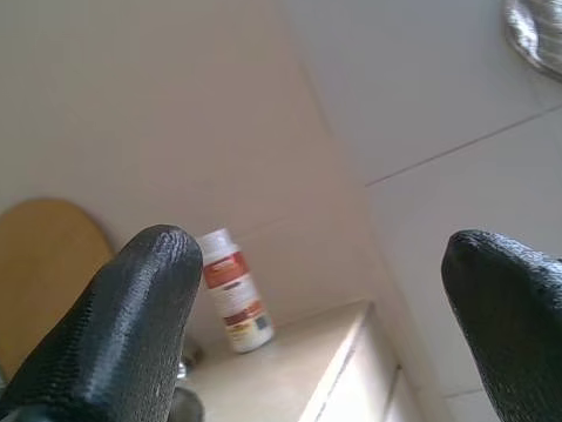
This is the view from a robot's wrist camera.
I need to know: is point (520, 415) over 9.5 cm from the camera? Answer yes or no. -> no
Tell me how far into the scene point (460, 128) sits, measured from the camera. Roughly is fine. Tell me briefly. -> Roughly 46 cm.
closer one? point (399, 260) / point (518, 267)
Tell me briefly. -> Looks like point (518, 267).
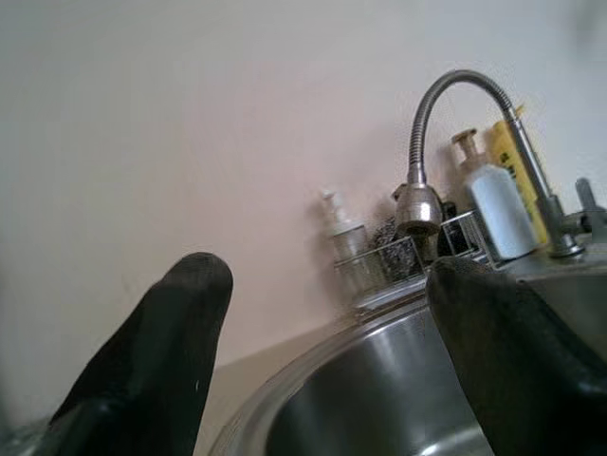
I need to know: is point (373, 94) over 92 cm from the camera? Answer yes or no. -> no
Tell me how far into the scene point (377, 349) sits, measured from the camera. Roughly is fine. Tell me briefly. -> Roughly 46 cm.
closer one? point (271, 403) / point (454, 179)
Tell me briefly. -> Looks like point (271, 403).
